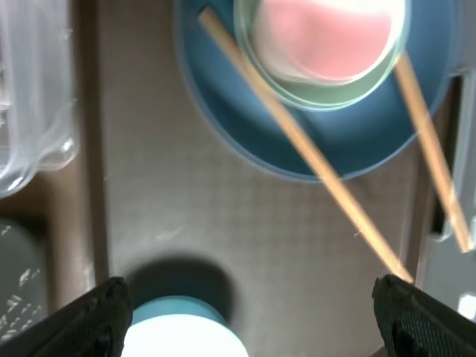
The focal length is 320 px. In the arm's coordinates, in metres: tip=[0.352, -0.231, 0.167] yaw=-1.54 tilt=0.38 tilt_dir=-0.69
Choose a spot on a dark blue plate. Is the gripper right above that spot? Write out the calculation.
Dark blue plate: at (361, 133)
Where the gripper would land: (194, 184)
Offset right in the picture ≈ 0.129 m
Offset up in the picture ≈ 0.042 m
Picture right, in the arm's axes = (cos(yaw), sin(yaw)) = (cos(-1.54), sin(-1.54)) = (0.031, -1.000)
Picture up, in the arm's axes = (-sin(yaw), cos(yaw)) = (1.000, 0.031)
Move = offset right × picture right + offset up × picture up = 0.129 × (0.031, -1.000) + 0.042 × (1.000, 0.031) = (0.046, -0.128) m
Goal = tip + move = (0.352, -0.231) + (0.046, -0.128) = (0.398, -0.359) m
Length of the move = √(0.046² + (-0.128)²) = 0.136 m
Lined up (within 0.02 m)? 0.136 ≥ 0.02, so no
